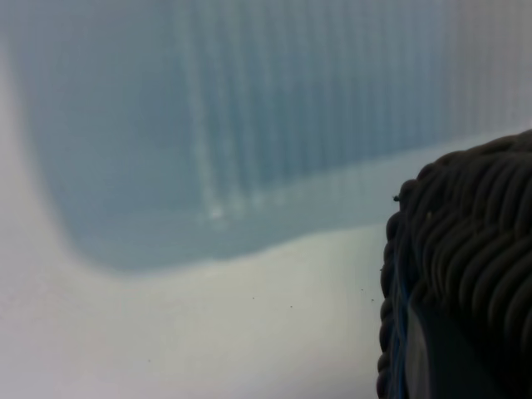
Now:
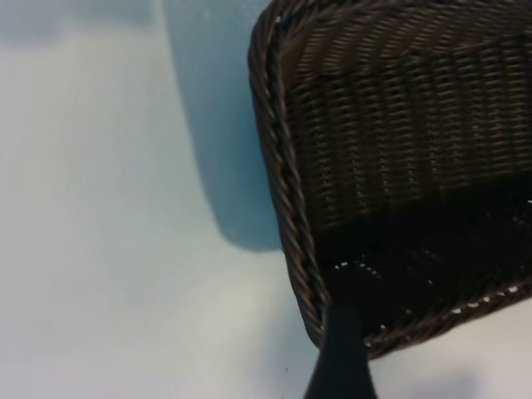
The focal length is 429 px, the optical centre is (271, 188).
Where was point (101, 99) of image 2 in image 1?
out of view
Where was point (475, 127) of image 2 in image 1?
out of view
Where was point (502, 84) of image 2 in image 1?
out of view
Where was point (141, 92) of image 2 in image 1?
out of view
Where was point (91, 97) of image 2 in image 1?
out of view
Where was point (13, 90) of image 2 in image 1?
out of view
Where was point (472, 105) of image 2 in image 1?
out of view
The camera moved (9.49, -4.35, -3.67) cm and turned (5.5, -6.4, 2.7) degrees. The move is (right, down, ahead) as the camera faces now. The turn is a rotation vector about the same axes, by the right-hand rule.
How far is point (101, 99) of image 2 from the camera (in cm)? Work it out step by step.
In image 1: out of view, so can't triangulate
Depth by eye ≈ 24.1 cm
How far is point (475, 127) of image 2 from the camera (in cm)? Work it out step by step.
In image 1: out of view, so can't triangulate
Depth by eye ≈ 30.3 cm
